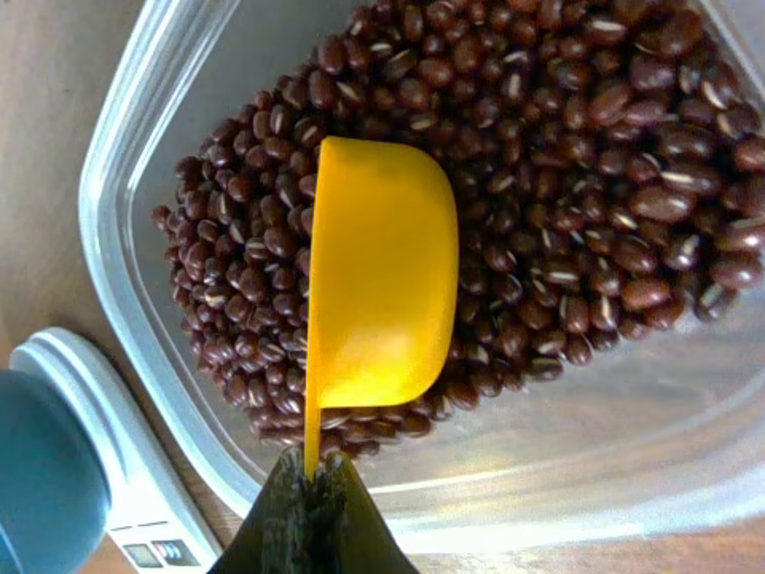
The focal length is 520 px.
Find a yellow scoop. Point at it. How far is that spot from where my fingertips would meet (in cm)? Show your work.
Where the fingertips would meet: pixel (321, 475), depth ~ 9.5 cm
Yellow scoop: pixel (384, 220), depth ~ 9.9 cm
Ahead = object depth - fingertip depth = 9.9 - 9.5 = 0.4 cm
Right of the fingertips ~ 1.2 cm
Down from the fingertips ~ -4.7 cm
Straight-line distance = sqrt(ahead**2 + right**2 + down**2) = sqrt(0.4**2 + 1.2**2 + (-4.7)**2) = 4.9 cm
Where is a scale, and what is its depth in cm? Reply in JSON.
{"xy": [158, 528], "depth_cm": 35.4}
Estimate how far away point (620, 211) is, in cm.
9.1
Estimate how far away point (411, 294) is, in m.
0.099
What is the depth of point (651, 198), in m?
0.087
